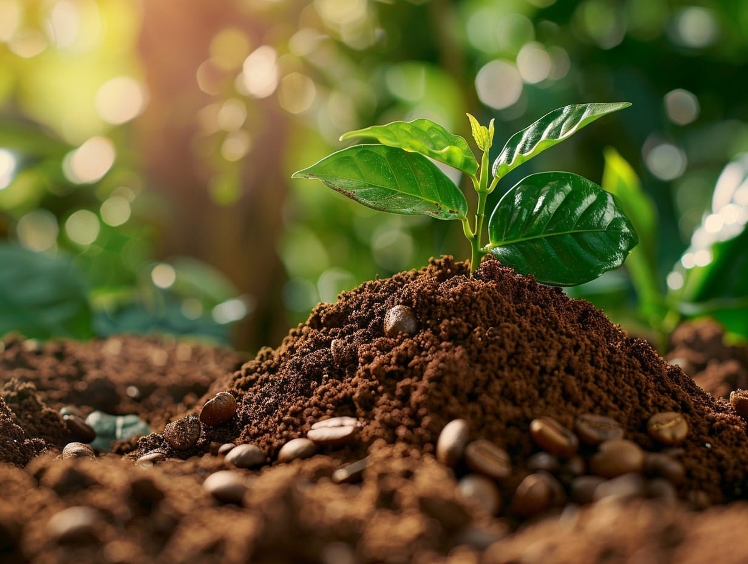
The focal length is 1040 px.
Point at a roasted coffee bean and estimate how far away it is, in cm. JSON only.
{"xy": [617, 458], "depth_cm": 20.2}
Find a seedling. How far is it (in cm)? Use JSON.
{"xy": [524, 213], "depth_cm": 24.8}
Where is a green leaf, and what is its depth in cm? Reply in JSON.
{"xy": [390, 180], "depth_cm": 24.5}
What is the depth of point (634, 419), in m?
0.22
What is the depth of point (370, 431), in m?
0.22
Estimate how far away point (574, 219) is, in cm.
24.6
